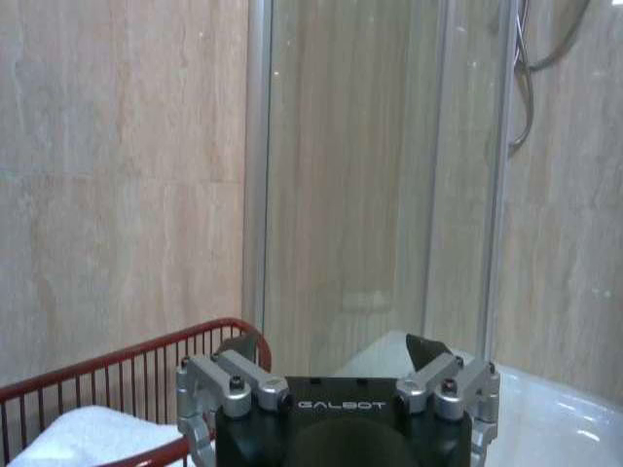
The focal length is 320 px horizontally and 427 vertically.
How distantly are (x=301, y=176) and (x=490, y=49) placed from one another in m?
0.330

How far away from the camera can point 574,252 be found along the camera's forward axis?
93.5cm

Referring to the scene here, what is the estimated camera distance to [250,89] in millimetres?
596

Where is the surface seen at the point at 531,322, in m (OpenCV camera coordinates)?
(0.693, 0.204, 1.001)

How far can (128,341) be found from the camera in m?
0.482

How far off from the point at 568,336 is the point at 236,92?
3.482 ft

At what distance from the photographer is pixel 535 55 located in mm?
978

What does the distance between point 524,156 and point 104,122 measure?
43.91 inches

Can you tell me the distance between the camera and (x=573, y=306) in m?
0.938

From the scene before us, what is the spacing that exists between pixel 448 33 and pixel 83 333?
0.609 metres

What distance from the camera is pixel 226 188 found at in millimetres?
598

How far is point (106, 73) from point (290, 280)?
37.1cm

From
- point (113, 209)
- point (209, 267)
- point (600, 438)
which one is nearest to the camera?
point (113, 209)

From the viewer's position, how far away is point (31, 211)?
39.3cm

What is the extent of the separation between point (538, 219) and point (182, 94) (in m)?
1.036

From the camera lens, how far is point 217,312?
594 millimetres

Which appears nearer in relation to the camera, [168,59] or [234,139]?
[168,59]

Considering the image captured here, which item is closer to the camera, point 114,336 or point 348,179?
point 114,336

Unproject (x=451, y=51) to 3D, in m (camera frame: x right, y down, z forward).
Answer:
(0.203, -0.204, 0.467)

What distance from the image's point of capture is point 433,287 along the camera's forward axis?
48.2cm

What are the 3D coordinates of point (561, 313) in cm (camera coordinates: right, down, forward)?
(75.1, 17.5, 95.6)

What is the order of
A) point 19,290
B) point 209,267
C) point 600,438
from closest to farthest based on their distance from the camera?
point 19,290 → point 209,267 → point 600,438
